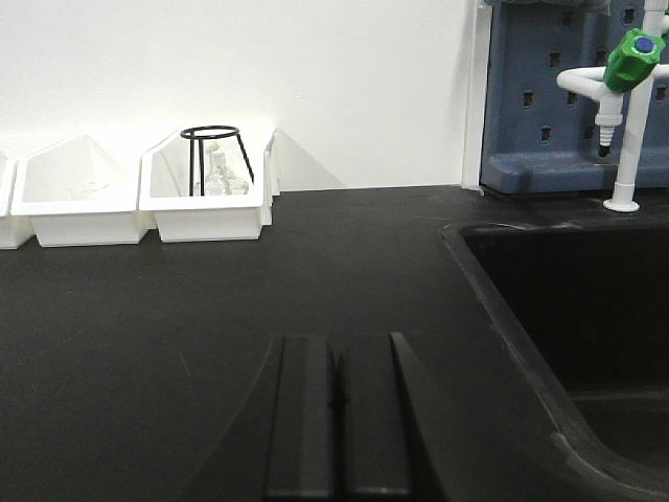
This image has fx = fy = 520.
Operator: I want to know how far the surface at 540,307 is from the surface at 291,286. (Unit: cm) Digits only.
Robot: 37
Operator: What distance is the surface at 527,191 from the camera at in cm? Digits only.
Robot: 77
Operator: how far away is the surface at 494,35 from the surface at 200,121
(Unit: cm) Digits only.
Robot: 47
